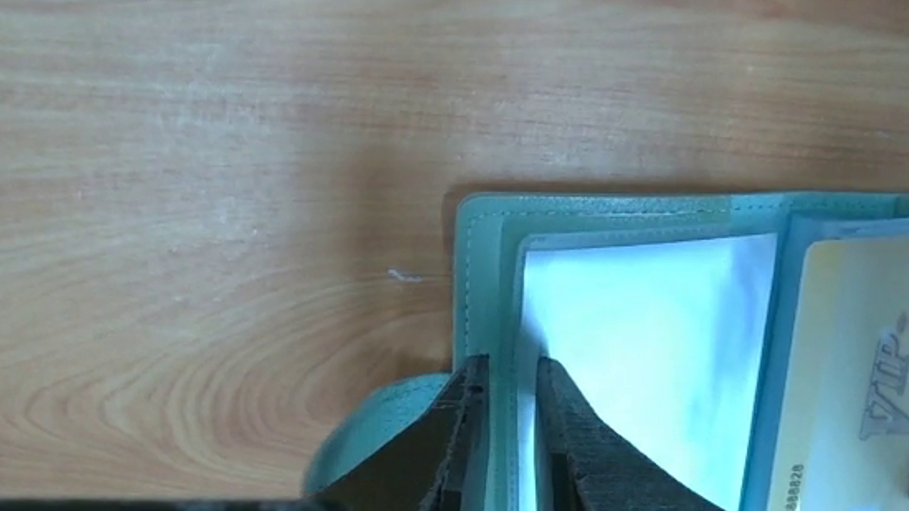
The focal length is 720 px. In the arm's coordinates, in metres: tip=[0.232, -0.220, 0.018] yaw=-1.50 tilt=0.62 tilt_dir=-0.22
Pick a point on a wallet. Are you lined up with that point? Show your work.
Wallet: pixel (837, 240)
Spot straight below the gripper: (505, 363)
Offset right in the image: about 0.072 m
Offset up in the image: about 0.026 m
Image right, in the arm's axes = (cos(yaw), sin(yaw)) = (cos(-1.50), sin(-1.50)) = (0.071, -0.997)
Image up, in the arm's axes = (-sin(yaw), cos(yaw)) = (0.997, 0.071)
Move = offset right * image right + offset up * image up = 0.072 * (0.071, -0.997) + 0.026 * (0.997, 0.071) = (0.031, -0.070) m
Target = tip + move = (0.232, -0.220) + (0.031, -0.070) = (0.263, -0.290) m
Length of the move = sqrt(0.031^2 + (-0.070)^2) = 0.077 m
Lined up (within 0.02 m)? 0.077 >= 0.02, so no
